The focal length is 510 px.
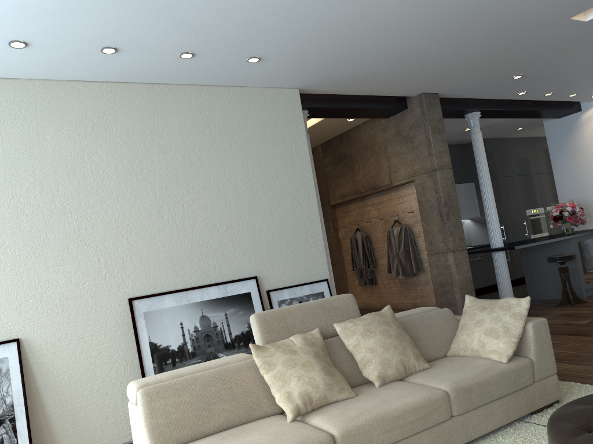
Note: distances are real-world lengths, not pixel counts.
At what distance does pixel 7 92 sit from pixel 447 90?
4.79 meters

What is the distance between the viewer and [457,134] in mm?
9418

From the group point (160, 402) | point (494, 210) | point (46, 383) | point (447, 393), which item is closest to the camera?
point (160, 402)

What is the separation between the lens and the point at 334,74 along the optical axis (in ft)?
16.9

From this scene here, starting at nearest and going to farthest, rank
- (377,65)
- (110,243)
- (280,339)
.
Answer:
1. (280,339)
2. (110,243)
3. (377,65)

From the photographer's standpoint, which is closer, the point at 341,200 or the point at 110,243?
the point at 110,243

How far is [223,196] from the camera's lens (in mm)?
4790

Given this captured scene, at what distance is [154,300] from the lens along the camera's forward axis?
432cm

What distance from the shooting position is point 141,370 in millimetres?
4096

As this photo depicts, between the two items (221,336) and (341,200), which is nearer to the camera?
(221,336)

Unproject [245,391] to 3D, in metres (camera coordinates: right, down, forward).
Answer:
(-0.29, 0.96, 2.91)

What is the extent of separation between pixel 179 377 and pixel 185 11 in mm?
2359

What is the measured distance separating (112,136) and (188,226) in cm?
100

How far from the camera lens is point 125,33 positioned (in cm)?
361

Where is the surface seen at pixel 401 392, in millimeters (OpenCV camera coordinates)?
(602, 979, 2939)

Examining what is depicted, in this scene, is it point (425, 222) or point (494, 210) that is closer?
point (425, 222)

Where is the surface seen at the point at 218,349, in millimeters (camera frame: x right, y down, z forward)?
(-679, 1105, 4444)

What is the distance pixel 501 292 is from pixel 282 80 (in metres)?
4.41

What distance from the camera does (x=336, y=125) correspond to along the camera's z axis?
7.22 metres

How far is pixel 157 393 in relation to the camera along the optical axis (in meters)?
2.74

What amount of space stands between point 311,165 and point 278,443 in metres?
3.32

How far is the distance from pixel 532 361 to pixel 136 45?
11.6ft

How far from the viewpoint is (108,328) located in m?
4.13
